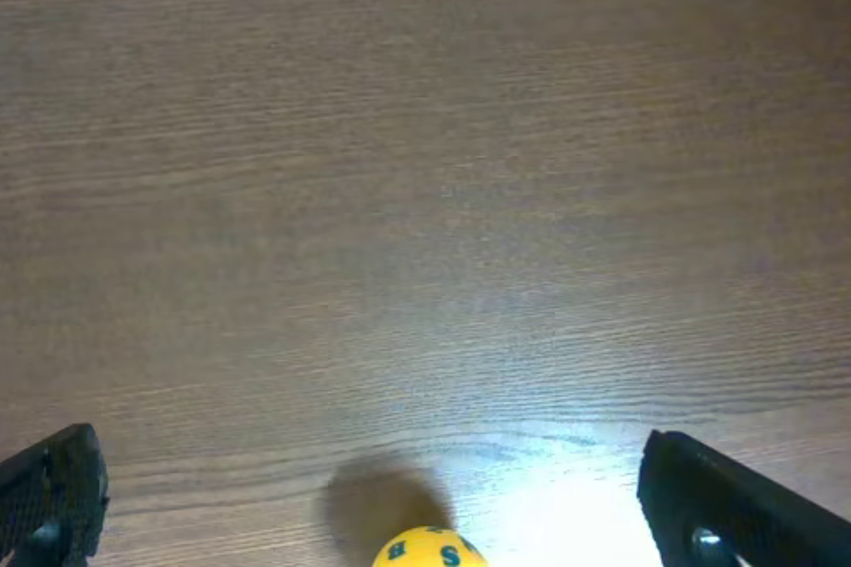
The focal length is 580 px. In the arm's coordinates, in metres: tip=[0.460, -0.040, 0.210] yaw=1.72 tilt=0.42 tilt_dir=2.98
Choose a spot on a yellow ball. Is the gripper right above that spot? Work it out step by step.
Yellow ball: at (426, 539)
Spot straight below the gripper: (327, 298)
Offset right in the image ≈ 0.050 m
Offset up in the image ≈ -0.120 m
Image right, in the arm's axes = (cos(yaw), sin(yaw)) = (cos(1.72), sin(1.72)) = (-0.149, 0.989)
Image up, in the arm's axes = (-sin(yaw), cos(yaw)) = (-0.989, -0.149)
Move = offset right · image right + offset up · image up = 0.050 · (-0.149, 0.989) + (-0.120) · (-0.989, -0.149) = (0.111, 0.067) m
New position = tip + move = (0.460, -0.040) + (0.111, 0.067) = (0.571, 0.027) m
Length of the move = √(0.111² + 0.067²) = 0.130 m
Lined up (within 0.02 m)? 0.130 ≥ 0.02, so no
